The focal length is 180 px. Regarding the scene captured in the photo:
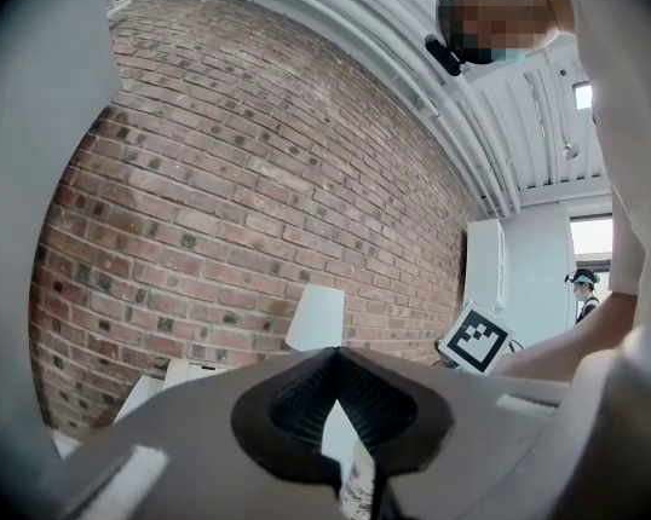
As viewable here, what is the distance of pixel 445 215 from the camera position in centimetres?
124.5

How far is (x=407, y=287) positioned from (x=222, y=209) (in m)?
0.904

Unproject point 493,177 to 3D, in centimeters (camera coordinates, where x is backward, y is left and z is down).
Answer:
(-139.6, -176.6, -89.3)

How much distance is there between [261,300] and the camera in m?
0.541

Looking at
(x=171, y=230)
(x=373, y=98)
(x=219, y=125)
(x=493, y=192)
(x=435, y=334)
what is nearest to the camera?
(x=171, y=230)

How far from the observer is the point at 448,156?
142.2cm

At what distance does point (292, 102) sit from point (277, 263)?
0.656 meters

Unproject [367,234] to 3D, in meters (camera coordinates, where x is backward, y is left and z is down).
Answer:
(-0.779, -0.182, -0.115)

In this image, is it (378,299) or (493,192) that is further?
(493,192)

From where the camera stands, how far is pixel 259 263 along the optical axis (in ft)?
1.780

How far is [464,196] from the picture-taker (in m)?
1.551

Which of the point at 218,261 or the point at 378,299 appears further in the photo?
the point at 378,299

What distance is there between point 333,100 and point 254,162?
554mm

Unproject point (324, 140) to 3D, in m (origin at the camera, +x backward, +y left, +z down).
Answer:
(-0.683, 0.008, -0.497)

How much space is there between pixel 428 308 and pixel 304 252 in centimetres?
91.2

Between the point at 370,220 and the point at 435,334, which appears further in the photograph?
the point at 435,334

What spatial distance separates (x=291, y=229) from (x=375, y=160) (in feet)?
1.957

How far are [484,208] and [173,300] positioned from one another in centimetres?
331.9

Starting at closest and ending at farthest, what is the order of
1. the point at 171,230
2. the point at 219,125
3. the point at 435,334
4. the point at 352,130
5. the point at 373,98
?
the point at 171,230
the point at 219,125
the point at 352,130
the point at 373,98
the point at 435,334

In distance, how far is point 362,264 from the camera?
75.5 centimetres

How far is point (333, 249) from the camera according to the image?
68.1 cm

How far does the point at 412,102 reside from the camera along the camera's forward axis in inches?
44.14

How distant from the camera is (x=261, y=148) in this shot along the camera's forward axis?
0.550m
